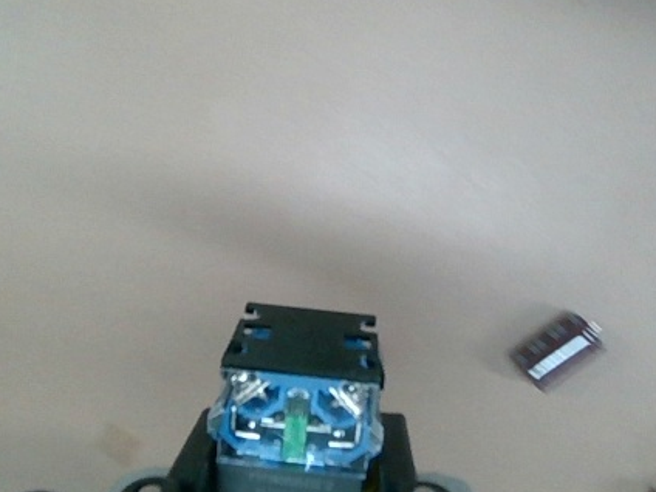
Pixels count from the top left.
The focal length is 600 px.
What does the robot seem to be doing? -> Picking up or moving small components
Which one is less deep in the scene, the point at pixel (297, 426) or the surface at (616, 390)? Reply in plain English. -> The point at pixel (297, 426), by the look of it.
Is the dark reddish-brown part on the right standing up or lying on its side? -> It is lying on its side on the surface.
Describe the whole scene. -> A plain, pale surface fills most of the view, with a soft shadow across it. At the bottom, black gripper parts are around a blue and black component with a clear section and a green strip. A small dark reddish-brown part with a pale stripe lies off to the right.
How much distance lies between the point at pixel (556, 350) and the point at pixel (297, 426), point to point in cm? Answer in a sentence. -> That's roughly 30.8 cm.
Camera-to-point at pixel (556, 350) range in cm? Answer in a sentence. -> That's 39.2 cm.
